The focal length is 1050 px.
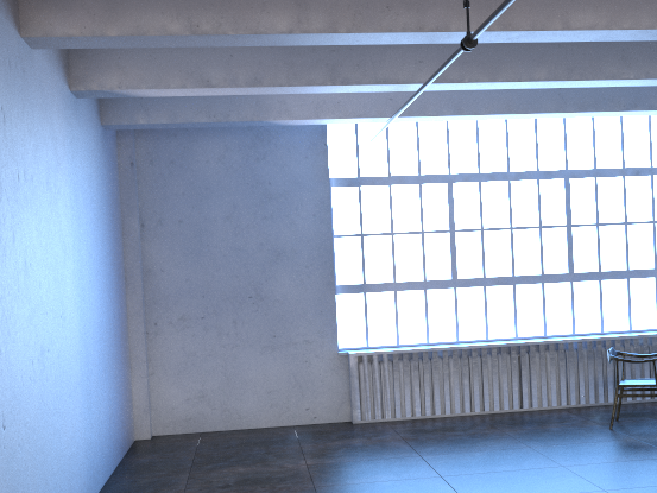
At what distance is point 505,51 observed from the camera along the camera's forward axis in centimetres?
954

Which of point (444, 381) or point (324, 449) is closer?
point (324, 449)

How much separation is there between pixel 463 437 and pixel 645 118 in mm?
5137

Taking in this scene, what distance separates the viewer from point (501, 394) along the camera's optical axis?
12.8 metres

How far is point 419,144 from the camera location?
13179 millimetres

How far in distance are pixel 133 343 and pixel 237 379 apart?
4.24 ft

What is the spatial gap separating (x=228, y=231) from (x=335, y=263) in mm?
1354

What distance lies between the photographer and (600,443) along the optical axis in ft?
33.2

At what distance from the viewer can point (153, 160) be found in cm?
1281

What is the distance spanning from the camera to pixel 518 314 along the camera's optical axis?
43.3 ft

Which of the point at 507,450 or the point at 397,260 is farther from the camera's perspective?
the point at 397,260

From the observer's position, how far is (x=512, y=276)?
1320cm

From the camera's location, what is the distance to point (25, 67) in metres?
7.34

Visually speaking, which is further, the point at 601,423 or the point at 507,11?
the point at 601,423

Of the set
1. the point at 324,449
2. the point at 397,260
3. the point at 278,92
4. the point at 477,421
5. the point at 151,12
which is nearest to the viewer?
the point at 151,12

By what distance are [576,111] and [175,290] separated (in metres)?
5.14

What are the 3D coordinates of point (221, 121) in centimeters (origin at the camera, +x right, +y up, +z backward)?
(-111, 130, -1128)

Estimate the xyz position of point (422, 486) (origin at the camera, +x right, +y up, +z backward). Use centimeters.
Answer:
(78, -200, -864)

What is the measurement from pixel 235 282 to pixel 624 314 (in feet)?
16.3

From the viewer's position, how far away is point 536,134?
43.6 feet

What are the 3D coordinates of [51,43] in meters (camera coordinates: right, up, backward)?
(-1.87, 1.37, -7.45)

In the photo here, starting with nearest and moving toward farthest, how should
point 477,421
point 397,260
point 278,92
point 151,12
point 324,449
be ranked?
point 151,12 < point 278,92 < point 324,449 < point 477,421 < point 397,260

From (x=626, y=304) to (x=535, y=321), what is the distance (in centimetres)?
124
